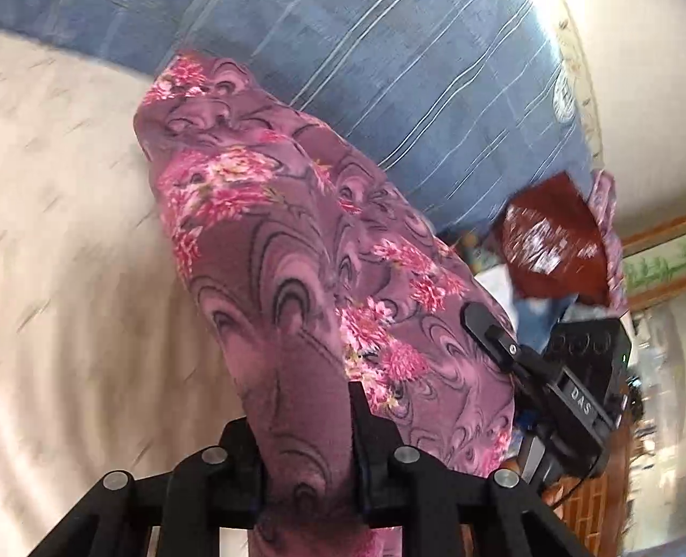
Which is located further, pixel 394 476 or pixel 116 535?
pixel 394 476

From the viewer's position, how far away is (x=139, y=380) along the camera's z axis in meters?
0.176

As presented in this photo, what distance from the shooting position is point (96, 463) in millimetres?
130

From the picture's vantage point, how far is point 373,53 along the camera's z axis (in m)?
0.319

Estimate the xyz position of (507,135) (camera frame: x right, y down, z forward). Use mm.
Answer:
(285, -249, 483)

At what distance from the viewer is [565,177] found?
59.0 centimetres

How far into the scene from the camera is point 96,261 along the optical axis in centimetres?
17.0

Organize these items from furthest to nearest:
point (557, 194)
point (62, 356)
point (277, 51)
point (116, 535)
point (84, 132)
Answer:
point (557, 194)
point (277, 51)
point (84, 132)
point (62, 356)
point (116, 535)

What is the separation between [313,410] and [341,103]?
367 millimetres

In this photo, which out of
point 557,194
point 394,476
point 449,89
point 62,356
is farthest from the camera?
point 557,194

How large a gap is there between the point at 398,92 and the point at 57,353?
433 mm

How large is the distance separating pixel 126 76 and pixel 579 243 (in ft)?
2.722

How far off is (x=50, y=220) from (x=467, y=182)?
0.574 meters

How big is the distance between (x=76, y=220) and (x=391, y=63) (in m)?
0.362

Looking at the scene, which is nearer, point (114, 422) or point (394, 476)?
point (394, 476)

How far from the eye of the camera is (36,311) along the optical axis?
13.1 cm

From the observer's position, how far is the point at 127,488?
0.055 m

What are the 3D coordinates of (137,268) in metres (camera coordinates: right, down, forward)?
(-0.138, -0.010, 0.194)

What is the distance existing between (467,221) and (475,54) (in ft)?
1.112

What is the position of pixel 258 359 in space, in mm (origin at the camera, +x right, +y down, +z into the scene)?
(-24, 23, 90)

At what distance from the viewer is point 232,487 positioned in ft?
0.221

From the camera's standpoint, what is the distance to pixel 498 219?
645mm

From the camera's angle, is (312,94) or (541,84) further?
(541,84)
